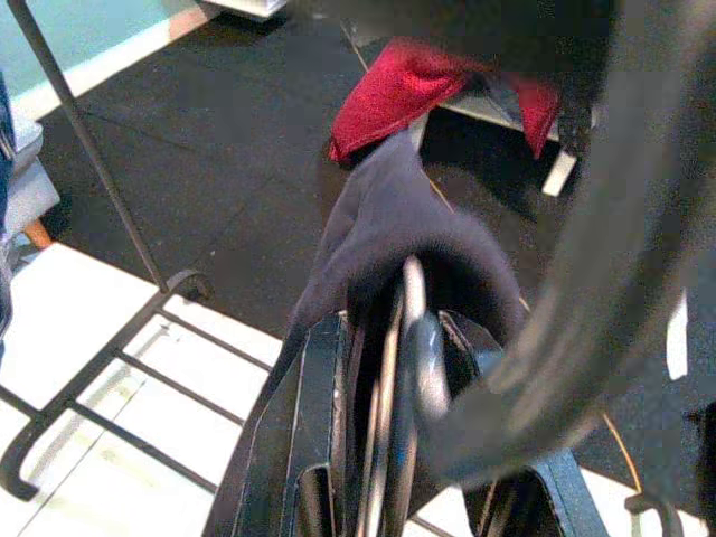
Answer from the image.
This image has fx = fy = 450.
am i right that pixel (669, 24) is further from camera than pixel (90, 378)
nope
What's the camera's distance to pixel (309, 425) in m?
about 0.069 m
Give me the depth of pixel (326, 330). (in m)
about 0.089 m
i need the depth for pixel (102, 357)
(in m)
about 0.812 m
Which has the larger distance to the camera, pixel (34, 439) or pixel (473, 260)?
pixel (34, 439)
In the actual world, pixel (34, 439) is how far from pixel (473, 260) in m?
about 0.881 m
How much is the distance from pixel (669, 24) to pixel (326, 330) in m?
about 0.074 m
